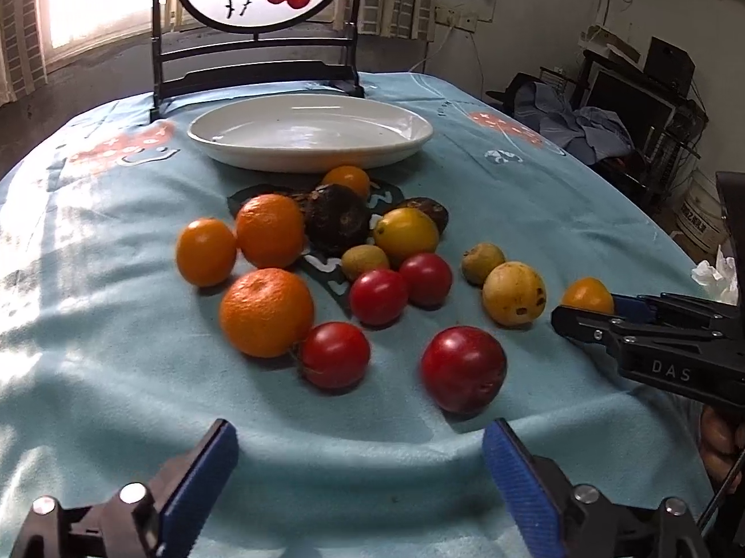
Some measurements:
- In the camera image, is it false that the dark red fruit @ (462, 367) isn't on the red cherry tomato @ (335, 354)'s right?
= yes
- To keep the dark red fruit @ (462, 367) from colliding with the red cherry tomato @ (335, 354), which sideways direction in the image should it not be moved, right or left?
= left
